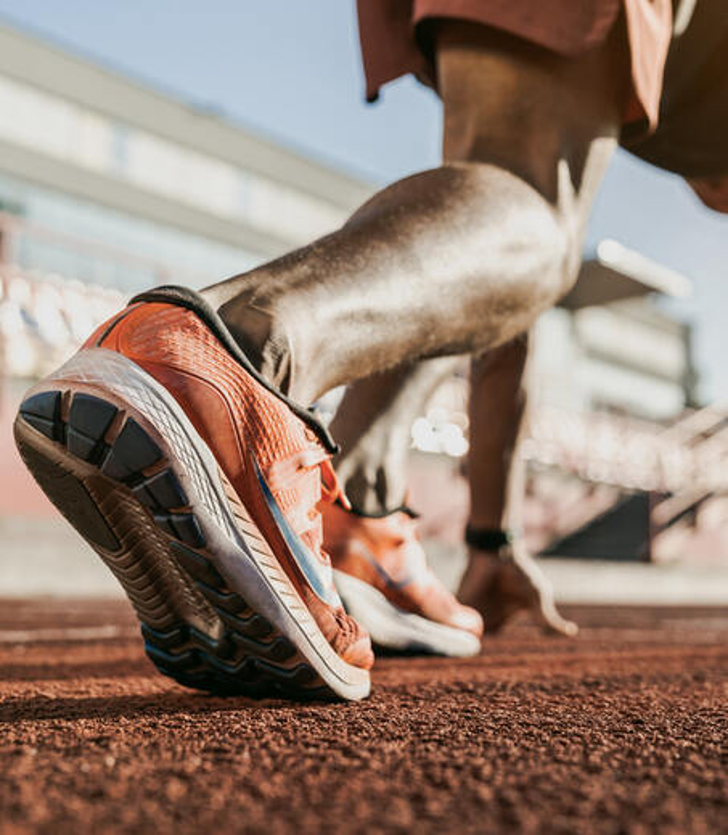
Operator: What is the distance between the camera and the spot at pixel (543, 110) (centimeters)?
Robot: about 100.5 centimeters
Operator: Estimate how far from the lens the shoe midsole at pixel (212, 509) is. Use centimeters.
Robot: about 79.5 centimeters
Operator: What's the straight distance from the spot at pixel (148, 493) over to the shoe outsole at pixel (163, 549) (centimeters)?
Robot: about 5.4 centimeters
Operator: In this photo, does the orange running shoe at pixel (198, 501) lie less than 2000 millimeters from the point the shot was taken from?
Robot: yes
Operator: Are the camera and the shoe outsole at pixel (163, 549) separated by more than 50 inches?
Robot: no
